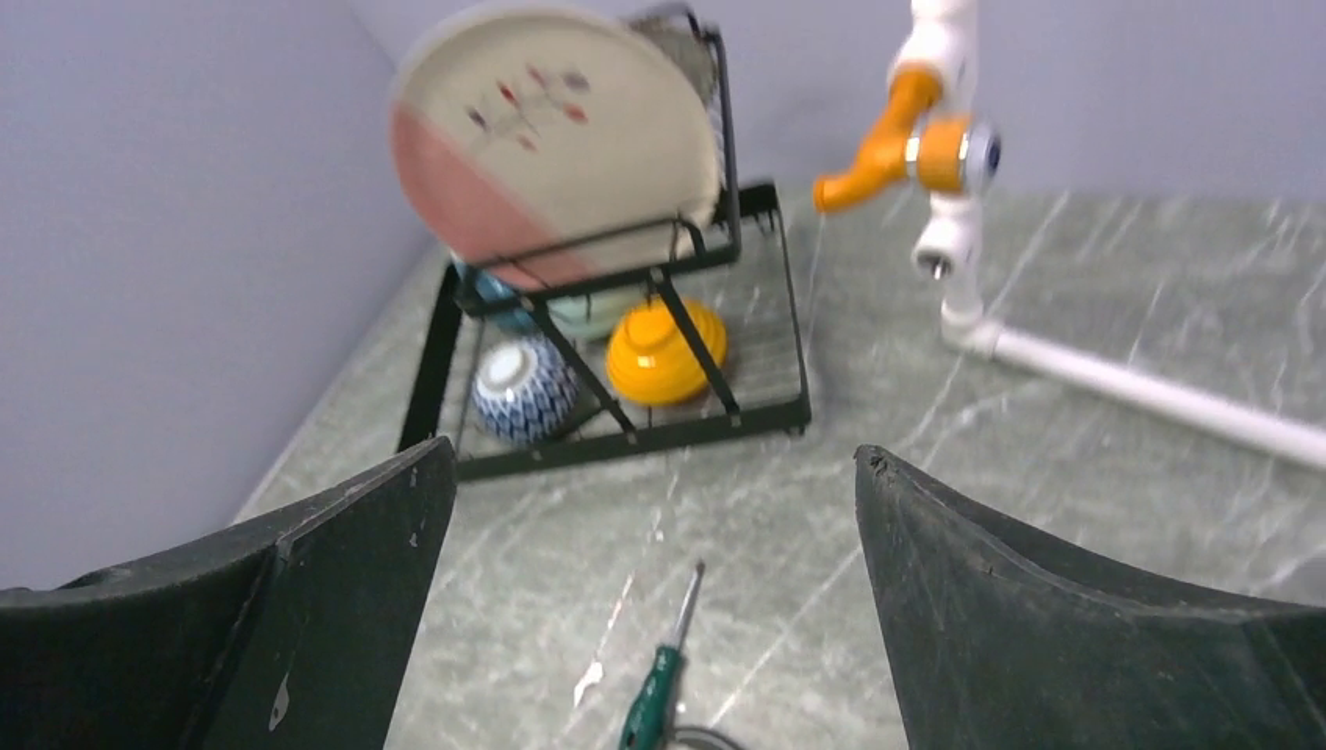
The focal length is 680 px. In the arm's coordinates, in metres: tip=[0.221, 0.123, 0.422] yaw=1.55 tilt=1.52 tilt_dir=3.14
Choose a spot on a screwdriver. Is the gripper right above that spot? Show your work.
Screwdriver: at (651, 707)
Spot straight below the gripper: (875, 744)
Offset right in the image ≈ -0.157 m
Offset up in the image ≈ 0.029 m
Image right, in the arm's axes = (cos(yaw), sin(yaw)) = (cos(1.55), sin(1.55)) = (0.021, 1.000)
Image up, in the arm's axes = (-sin(yaw), cos(yaw)) = (-1.000, 0.021)
Move = offset right × image right + offset up × image up = -0.157 × (0.021, 1.000) + 0.029 × (-1.000, 0.021) = (-0.032, -0.156) m
Goal = tip + move = (0.221, 0.123) + (-0.032, -0.156) = (0.189, -0.033) m
Distance to move = √((-0.032)² + (-0.156)²) = 0.159 m
Lined up (within 0.02 m)? 0.159 ≥ 0.02, so no
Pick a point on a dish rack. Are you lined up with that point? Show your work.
Dish rack: at (627, 430)
Spot straight below the gripper: (875, 744)
Offset right in the image ≈ -0.164 m
Offset up in the image ≈ 0.243 m
Image right, in the arm's axes = (cos(yaw), sin(yaw)) = (cos(1.55), sin(1.55)) = (0.021, 1.000)
Image up, in the arm's axes = (-sin(yaw), cos(yaw)) = (-1.000, 0.021)
Move = offset right × image right + offset up × image up = -0.164 × (0.021, 1.000) + 0.243 × (-1.000, 0.021) = (-0.246, -0.159) m
Goal = tip + move = (0.221, 0.123) + (-0.246, -0.159) = (-0.025, -0.036) m
Distance to move = √((-0.246)² + (-0.159)²) = 0.293 m
Lined up (within 0.02 m)? 0.293 ≥ 0.02, so no
